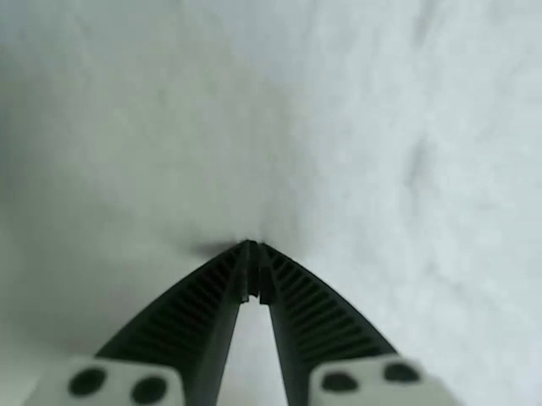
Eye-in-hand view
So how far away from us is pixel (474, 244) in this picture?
Maybe 6 in.
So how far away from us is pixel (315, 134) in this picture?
Maybe 6 in.
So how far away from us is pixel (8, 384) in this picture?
Maybe 6 in.
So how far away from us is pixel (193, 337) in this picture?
Maybe 4 in.
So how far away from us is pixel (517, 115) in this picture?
Maybe 6 in.
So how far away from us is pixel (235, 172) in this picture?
Maybe 6 in.
